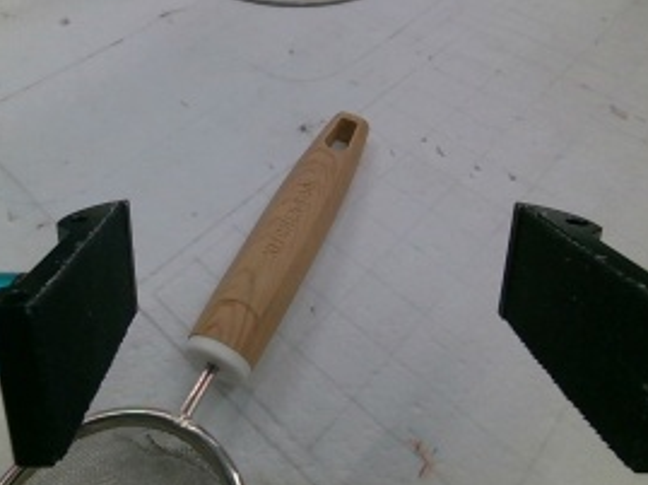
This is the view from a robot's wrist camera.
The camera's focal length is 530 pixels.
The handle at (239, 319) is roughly 0.021 m across.
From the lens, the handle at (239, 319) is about 0.153 m away.
